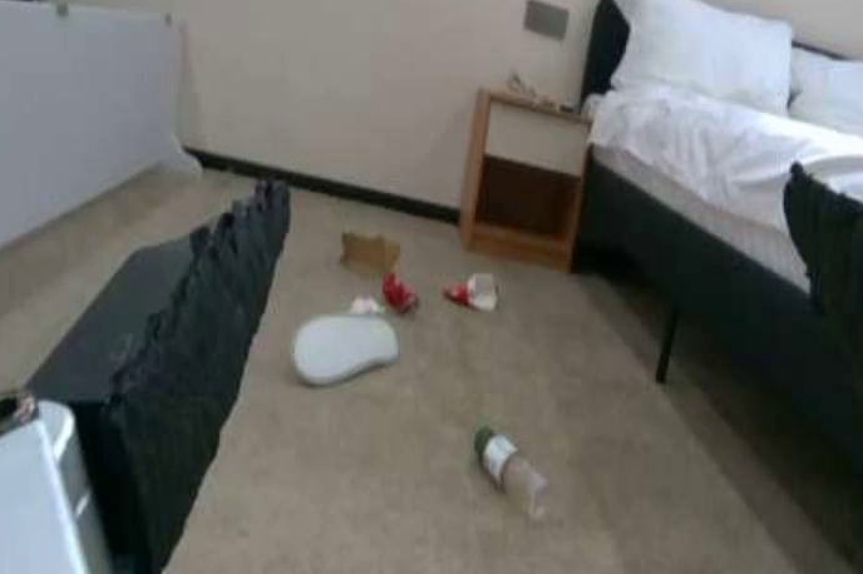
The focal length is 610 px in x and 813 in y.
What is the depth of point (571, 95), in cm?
262.1
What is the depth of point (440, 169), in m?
2.570
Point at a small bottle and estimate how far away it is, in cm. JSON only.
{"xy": [504, 464], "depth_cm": 104.2}
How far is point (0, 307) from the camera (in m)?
1.171
